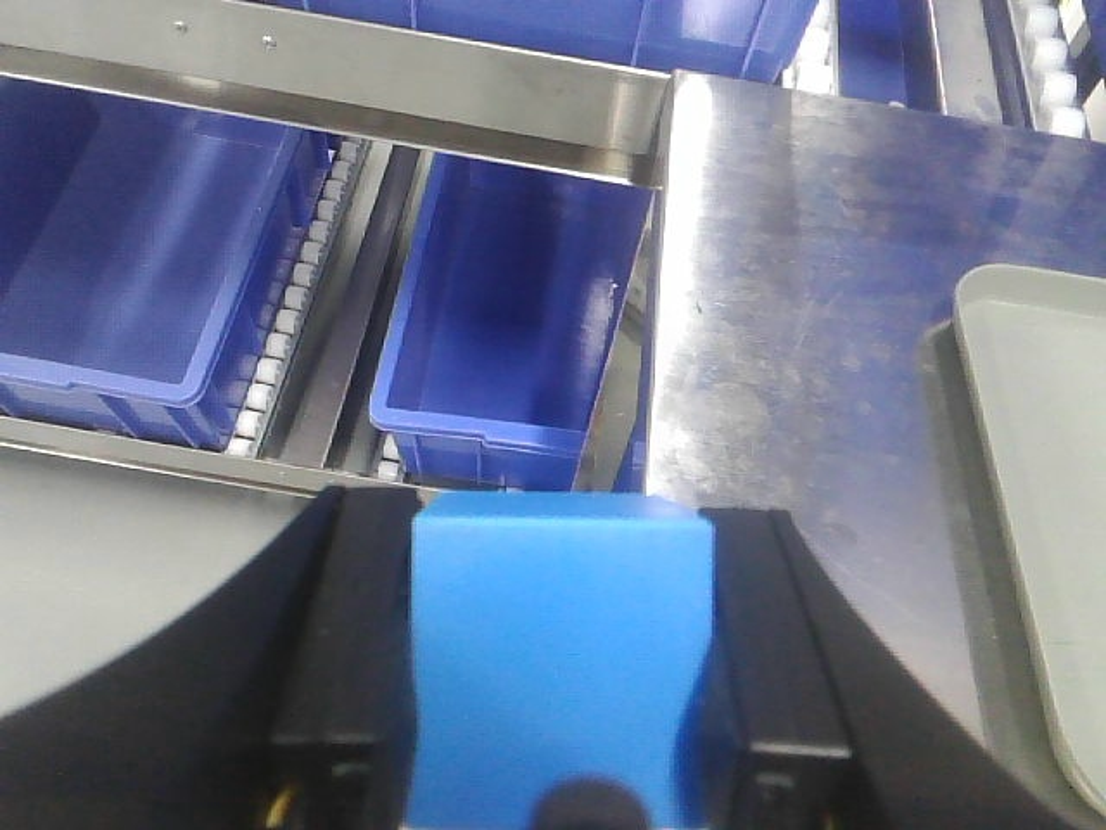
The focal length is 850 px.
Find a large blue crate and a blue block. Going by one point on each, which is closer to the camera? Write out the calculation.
Large blue crate: at (156, 220), depth: about 111.2 cm
Blue block: at (562, 606), depth: about 9.4 cm
Depths: 9.4 < 111.2
Answer: blue block
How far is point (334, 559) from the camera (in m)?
0.099
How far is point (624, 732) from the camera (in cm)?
9.4
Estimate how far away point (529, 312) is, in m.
1.071
